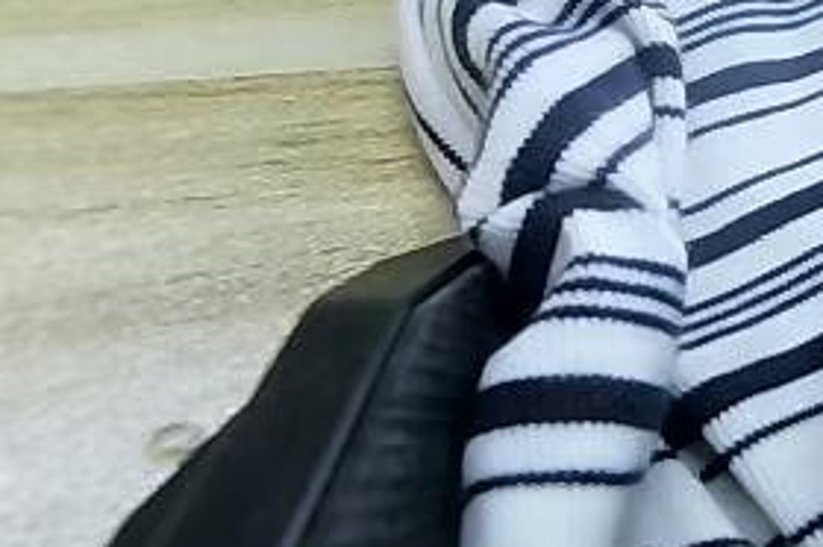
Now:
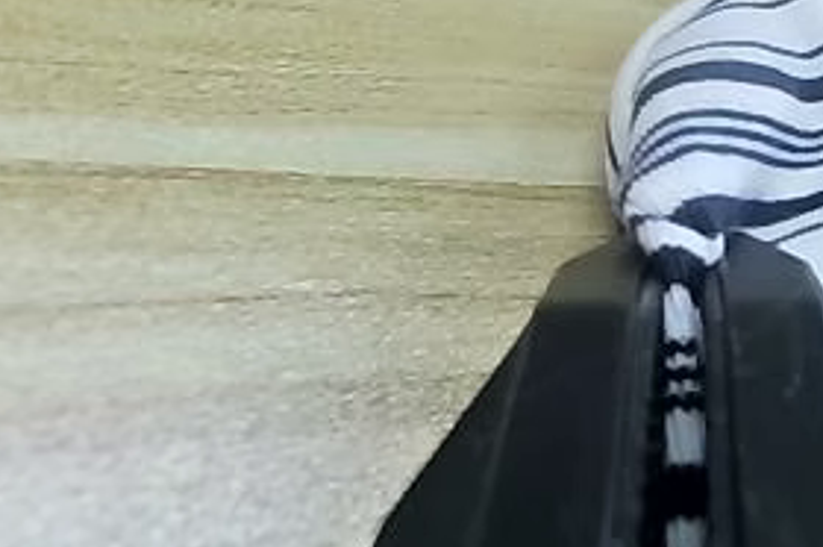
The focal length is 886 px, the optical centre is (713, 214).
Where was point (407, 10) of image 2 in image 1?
out of view
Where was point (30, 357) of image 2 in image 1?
out of view
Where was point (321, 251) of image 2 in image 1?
out of view
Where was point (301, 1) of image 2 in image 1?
out of view
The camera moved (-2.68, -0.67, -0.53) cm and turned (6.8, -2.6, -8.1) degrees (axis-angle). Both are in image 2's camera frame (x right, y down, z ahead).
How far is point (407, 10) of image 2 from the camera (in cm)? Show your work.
Match in image 1: out of view, so can't triangulate
Estimated depth ≈ 11.6 cm
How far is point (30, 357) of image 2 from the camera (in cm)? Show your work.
Match in image 1: out of view, so can't triangulate
Estimated depth ≈ 7.6 cm
